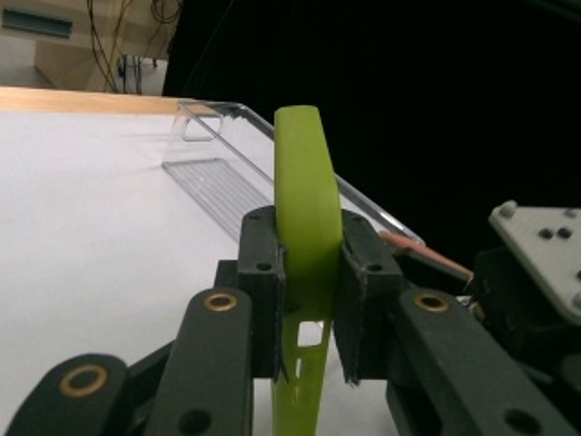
> distance from camera to the spot at column 207, row 88? A rough figure will do.
141 centimetres
> What depth does the camera see the grey plate near column 580, row 258 at? A rough figure will do.
15 centimetres
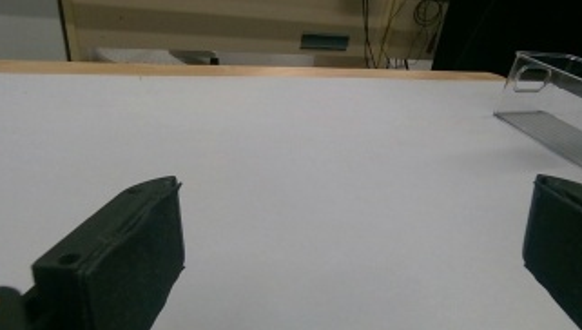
> distance from camera to the spot at column 524, row 211? A rough figure will do.
28 centimetres
> What depth does the camera see the spot at column 269, row 78 at? A rough figure will do.
44 centimetres
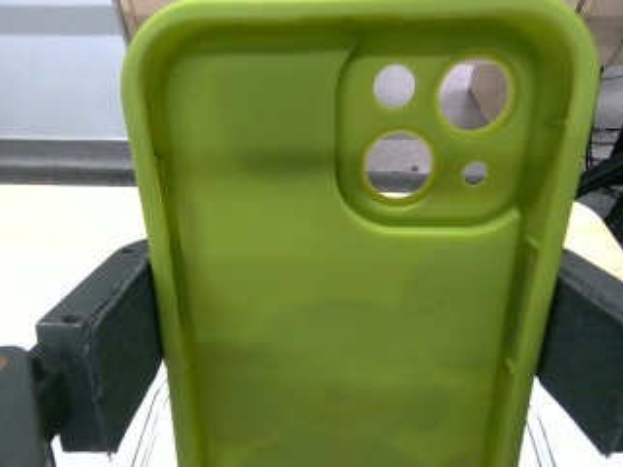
> distance from camera to the green phone case near column 357, row 292? A rough figure will do.
8 centimetres
> What depth does the camera see the spot at column 61, row 201 at? A rough figure will do.
31 centimetres
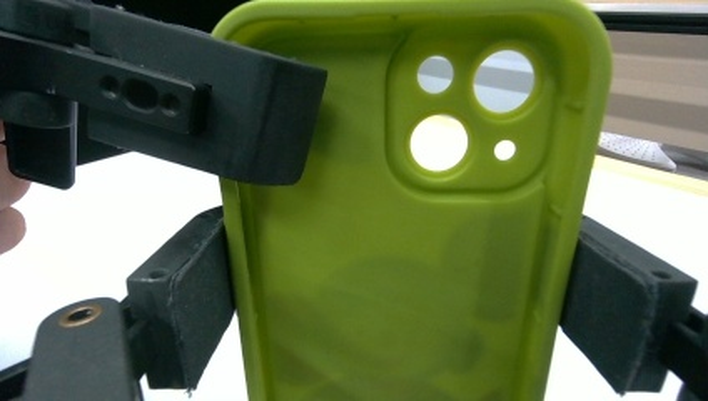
> distance from camera to the case near column 401, row 251? A rough figure will do.
8 centimetres
> What depth does the camera see the spot at column 194, row 258 at? A rough figure will do.
7 centimetres
